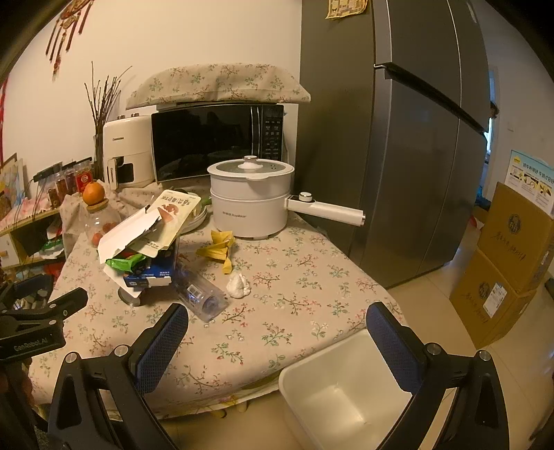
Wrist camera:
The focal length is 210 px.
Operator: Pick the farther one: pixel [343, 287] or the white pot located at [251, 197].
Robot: It would be the white pot located at [251, 197].
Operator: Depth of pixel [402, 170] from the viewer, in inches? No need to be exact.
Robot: Close to 20 inches.
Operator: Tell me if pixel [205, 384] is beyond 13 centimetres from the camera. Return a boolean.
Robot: True
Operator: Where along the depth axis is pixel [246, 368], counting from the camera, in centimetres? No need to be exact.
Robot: Roughly 27 centimetres from the viewpoint.
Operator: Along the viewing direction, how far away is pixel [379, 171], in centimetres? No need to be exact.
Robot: About 50 centimetres from the camera.
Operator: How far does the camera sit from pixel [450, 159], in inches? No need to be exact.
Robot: 22 inches, roughly.
